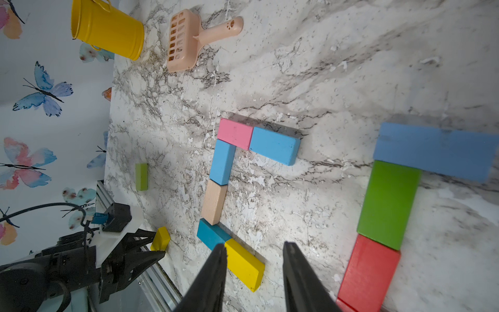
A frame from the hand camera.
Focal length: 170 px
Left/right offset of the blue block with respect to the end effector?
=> My estimate is 12.7cm to the right.
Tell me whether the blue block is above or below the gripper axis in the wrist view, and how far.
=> Go 3.5cm up.
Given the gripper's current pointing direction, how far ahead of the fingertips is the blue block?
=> Close to 5.0cm.
